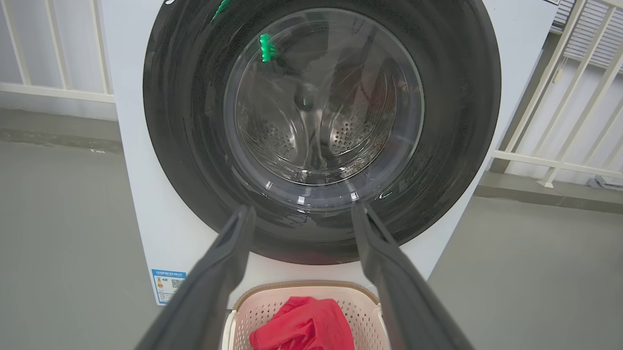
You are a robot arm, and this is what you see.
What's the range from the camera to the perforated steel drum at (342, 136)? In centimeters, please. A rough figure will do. 40 centimeters
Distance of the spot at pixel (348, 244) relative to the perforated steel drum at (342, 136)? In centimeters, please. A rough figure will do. 18 centimeters
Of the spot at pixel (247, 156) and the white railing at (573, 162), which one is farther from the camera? the white railing at (573, 162)
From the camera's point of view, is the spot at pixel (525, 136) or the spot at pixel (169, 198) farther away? the spot at pixel (525, 136)
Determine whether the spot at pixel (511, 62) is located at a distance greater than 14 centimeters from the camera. yep
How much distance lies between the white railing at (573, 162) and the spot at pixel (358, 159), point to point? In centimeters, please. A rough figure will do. 134 centimeters
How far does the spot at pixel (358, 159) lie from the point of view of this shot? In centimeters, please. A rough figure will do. 42 centimeters
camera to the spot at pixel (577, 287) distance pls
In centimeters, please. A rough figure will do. 76 centimeters
